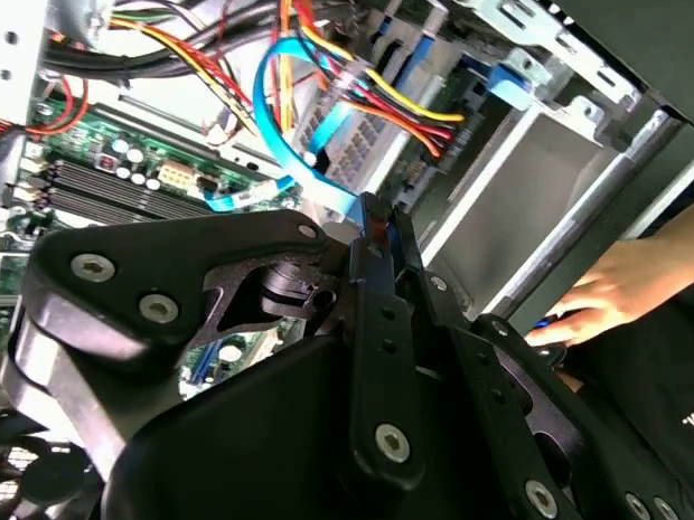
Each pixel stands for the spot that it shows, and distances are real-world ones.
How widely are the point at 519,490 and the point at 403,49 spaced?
0.187 meters

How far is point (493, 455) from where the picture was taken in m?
0.071

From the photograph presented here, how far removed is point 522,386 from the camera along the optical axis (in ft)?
0.357

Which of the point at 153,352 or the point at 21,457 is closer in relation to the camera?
the point at 153,352

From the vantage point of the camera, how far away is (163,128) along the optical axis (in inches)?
11.14

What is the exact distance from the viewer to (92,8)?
7.78 inches

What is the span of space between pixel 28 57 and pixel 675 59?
0.202m

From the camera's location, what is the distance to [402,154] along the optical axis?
0.585ft

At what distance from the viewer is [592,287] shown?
421 millimetres

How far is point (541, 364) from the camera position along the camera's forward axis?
0.374 ft

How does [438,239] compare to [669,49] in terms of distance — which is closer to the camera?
[669,49]

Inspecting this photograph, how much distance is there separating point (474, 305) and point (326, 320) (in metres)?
0.161

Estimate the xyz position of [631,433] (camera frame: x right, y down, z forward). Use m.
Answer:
(0.390, 0.238, 0.602)

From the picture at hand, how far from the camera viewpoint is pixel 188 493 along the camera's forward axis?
0.176 feet

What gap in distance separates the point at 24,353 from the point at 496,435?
0.080 meters

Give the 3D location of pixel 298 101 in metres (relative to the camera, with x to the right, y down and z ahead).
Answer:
(-0.032, -0.105, 0.290)

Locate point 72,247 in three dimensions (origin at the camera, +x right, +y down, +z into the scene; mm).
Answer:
(-46, -2, 73)

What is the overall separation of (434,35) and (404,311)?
0.440 feet

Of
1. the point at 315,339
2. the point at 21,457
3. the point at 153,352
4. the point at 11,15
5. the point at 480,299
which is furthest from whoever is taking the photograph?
the point at 21,457

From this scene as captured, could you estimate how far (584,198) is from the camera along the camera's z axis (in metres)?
0.185

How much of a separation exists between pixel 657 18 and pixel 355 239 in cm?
12.2

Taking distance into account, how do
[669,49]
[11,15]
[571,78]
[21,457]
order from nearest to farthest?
[11,15] < [669,49] < [571,78] < [21,457]

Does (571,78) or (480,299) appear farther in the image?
(480,299)
